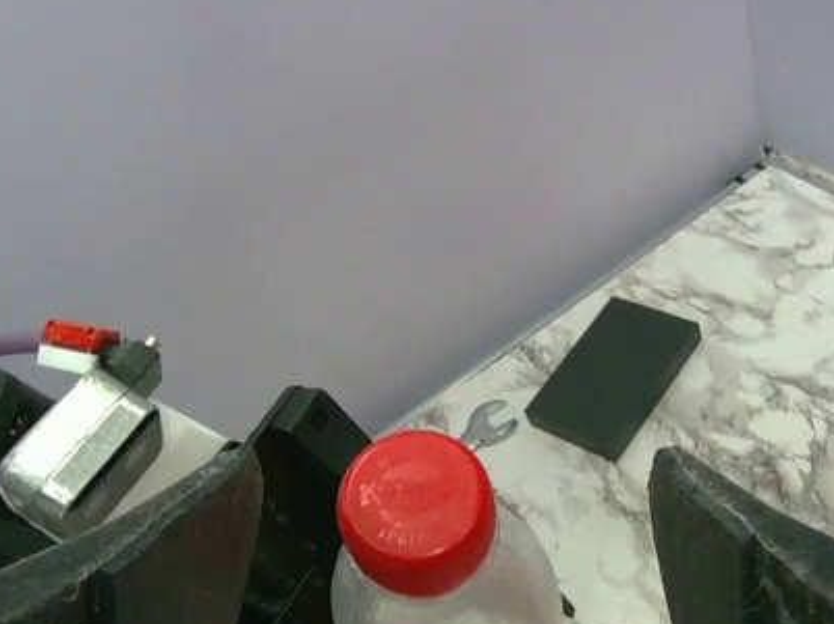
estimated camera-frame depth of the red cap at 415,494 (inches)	6.7
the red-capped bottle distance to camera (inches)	6.8
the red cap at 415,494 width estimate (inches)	1.3
